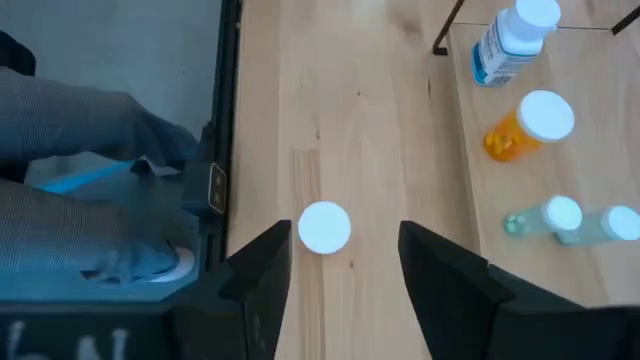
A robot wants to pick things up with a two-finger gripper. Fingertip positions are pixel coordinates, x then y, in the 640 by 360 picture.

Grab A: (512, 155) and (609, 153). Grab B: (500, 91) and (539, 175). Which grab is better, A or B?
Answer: B

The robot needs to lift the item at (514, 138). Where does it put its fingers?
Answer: [[499, 102], [549, 159]]

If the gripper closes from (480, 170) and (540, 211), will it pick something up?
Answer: No

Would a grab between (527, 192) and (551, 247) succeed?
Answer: Yes

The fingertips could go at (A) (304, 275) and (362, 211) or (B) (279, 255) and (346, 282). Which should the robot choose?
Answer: A

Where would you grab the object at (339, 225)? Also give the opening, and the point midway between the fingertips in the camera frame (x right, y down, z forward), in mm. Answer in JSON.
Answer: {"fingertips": [[290, 220], [357, 241]], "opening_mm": 66, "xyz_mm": [5, 50, 306]}

